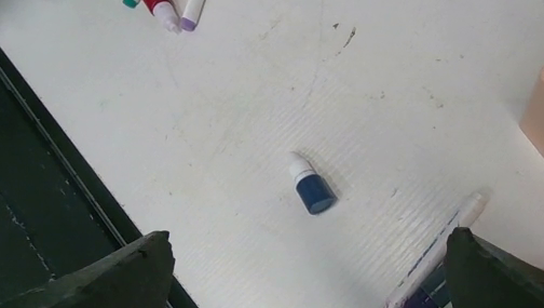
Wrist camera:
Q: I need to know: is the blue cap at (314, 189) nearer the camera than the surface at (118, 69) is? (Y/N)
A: Y
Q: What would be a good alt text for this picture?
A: A robot gripper's view of a scuffed white surface with a few small items scattered across it.
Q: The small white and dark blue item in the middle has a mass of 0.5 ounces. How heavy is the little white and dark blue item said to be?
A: Its mass is given as 0.5 ounces.
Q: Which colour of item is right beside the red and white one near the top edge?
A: A white and purple item lies right next to it.
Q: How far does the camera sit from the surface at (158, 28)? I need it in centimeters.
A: 43.9 cm
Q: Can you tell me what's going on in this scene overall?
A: A camera looks past two dark gripper fingers at a marked white surface. A small white and dark blue item lies near the middle, with colourful marker-like items at the top and other objects partly in view on the right. A dark green area runs along the left side.
